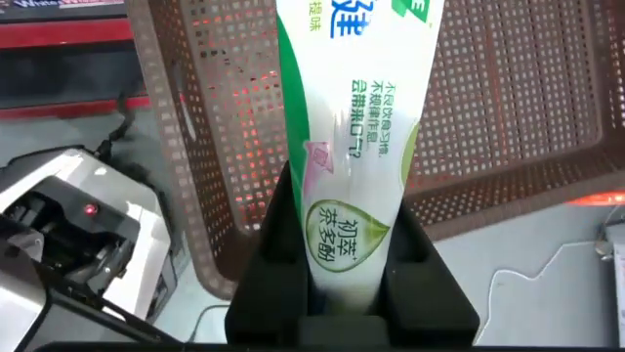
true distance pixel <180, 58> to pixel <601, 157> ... 49 centimeters.
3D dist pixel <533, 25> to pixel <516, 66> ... 6 centimeters.
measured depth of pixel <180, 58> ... 29 centimeters.
